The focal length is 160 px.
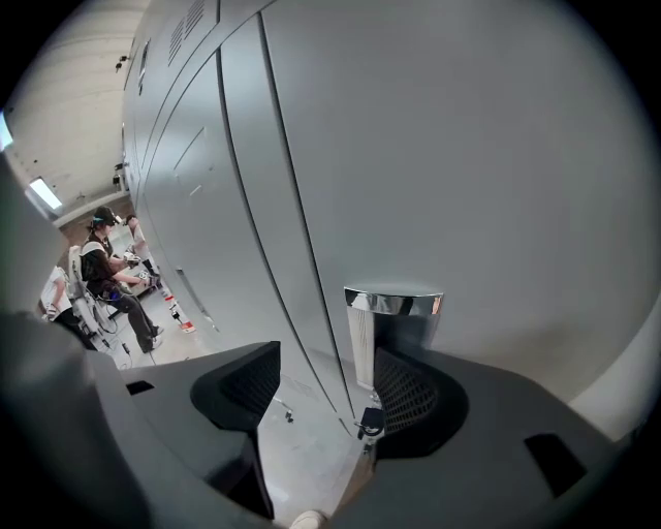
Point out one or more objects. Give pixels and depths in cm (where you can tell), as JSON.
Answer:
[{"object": "small key", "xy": [370, 421]}, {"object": "chrome recessed handle", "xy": [392, 331], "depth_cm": 7.3}]

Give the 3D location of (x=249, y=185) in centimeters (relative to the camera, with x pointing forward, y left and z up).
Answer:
(7.0, 4.1, 4.0)

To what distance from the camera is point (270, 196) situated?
69 millimetres

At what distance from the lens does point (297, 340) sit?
0.121 meters

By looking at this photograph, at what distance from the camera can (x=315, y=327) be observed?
0.103 m

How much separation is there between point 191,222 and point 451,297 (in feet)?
0.621

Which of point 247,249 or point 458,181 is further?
point 247,249

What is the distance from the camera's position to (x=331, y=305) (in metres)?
0.086

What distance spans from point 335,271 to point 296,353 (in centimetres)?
10.8

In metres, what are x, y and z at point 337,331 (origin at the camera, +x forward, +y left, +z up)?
(0.096, -0.005, -0.043)

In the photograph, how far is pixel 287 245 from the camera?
3.10 inches

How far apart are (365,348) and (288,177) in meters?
0.102

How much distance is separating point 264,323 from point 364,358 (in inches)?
3.55

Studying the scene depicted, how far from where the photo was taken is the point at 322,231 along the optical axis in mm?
67

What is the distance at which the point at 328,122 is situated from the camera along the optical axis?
1.65 inches

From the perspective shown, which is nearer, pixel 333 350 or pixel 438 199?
pixel 438 199

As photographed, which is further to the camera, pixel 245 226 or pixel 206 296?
pixel 206 296

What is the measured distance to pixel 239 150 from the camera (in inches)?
2.42
